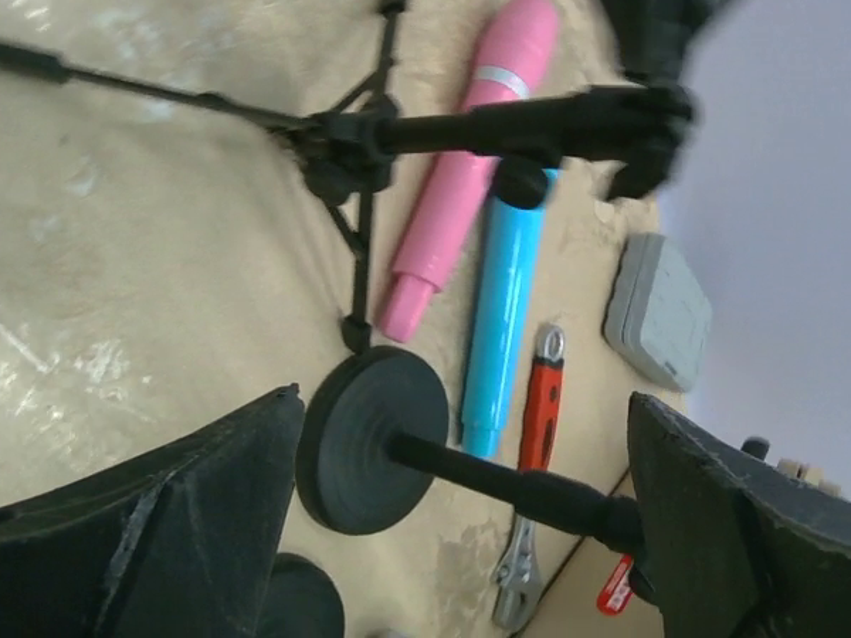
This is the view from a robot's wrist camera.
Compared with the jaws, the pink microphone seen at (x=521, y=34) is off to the right.
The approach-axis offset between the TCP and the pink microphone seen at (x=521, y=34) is 0.293 meters.
